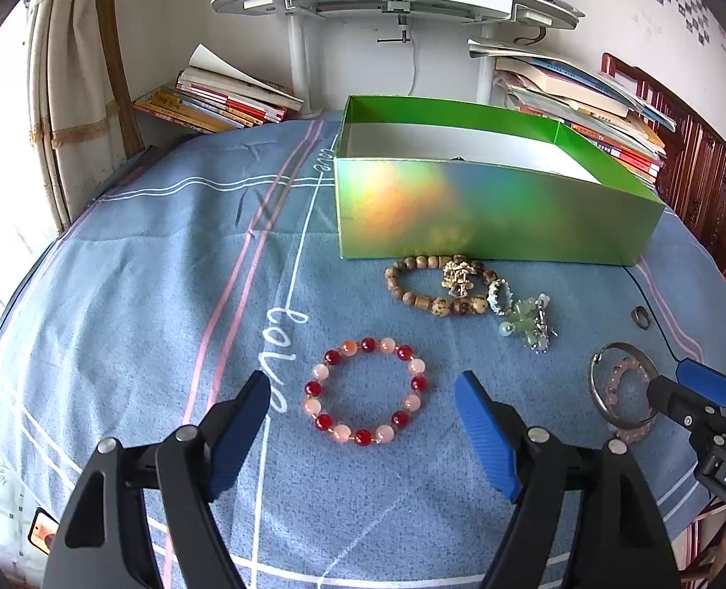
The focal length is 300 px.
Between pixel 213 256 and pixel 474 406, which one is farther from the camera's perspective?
pixel 213 256

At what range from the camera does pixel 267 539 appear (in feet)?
0.30

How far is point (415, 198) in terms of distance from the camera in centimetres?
16.5

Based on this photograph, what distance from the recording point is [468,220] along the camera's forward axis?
175 mm

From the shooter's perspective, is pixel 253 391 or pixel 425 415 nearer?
pixel 253 391

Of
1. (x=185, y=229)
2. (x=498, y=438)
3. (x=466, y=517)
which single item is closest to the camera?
(x=498, y=438)

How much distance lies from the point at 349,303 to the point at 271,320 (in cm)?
4.7

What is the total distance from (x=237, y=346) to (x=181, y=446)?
0.329 ft

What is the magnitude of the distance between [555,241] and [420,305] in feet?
0.39

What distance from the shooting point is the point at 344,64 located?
47.1 cm

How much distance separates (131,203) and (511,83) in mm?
569

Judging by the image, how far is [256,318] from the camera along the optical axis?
17.1 centimetres

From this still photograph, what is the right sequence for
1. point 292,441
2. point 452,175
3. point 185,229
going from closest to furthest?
point 292,441
point 452,175
point 185,229

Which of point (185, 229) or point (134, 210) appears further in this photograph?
point (134, 210)

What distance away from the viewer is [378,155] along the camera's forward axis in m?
0.32

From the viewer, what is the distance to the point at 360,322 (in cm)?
16.9

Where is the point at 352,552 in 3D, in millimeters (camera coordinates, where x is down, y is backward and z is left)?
(105, -88, 4)

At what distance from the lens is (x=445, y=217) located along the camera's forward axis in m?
0.17

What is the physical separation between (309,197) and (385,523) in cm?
25.4

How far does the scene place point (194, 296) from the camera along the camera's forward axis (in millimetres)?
180

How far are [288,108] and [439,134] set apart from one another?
27.6 cm

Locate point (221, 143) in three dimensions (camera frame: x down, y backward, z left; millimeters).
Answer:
(-243, -399, 225)

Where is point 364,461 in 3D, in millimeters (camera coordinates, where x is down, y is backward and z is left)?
(73, -117, -1)
